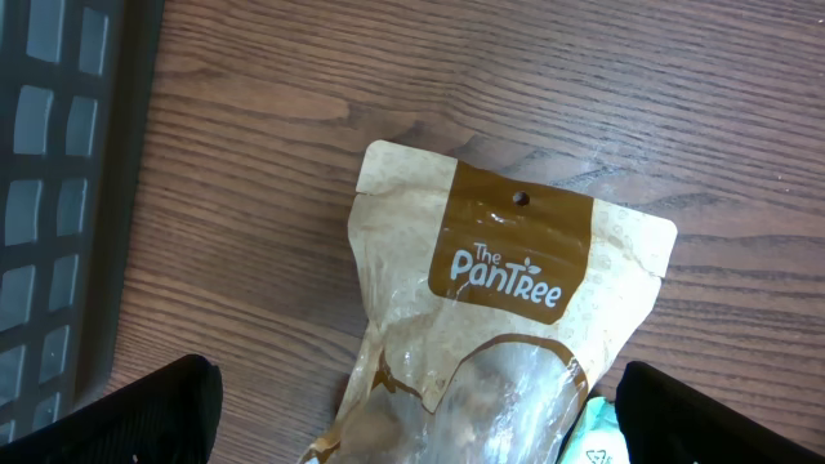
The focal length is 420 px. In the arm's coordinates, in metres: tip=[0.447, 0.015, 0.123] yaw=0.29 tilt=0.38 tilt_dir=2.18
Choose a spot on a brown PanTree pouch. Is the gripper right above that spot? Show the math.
Brown PanTree pouch: pixel (511, 268)
Where the gripper would land: (436, 293)
Error right in the picture ≈ 0.031 m
Error up in the picture ≈ 0.010 m
Picture right, in the arm's axes = (cos(yaw), sin(yaw)) = (cos(0.29), sin(0.29)) = (0.958, 0.286)
Picture up, in the arm's axes = (-sin(yaw), cos(yaw)) = (-0.286, 0.958)
Move = error right × picture right + error up × picture up = 0.031 × (0.958, 0.286) + 0.010 × (-0.286, 0.958) = (0.027, 0.018) m
Goal = tip + move = (0.447, 0.015) + (0.027, 0.018) = (0.474, 0.033) m
Distance to move = √(0.027² + 0.018²) = 0.032 m
Lined up (within 0.02 m)? 0.032 ≥ 0.02, so no
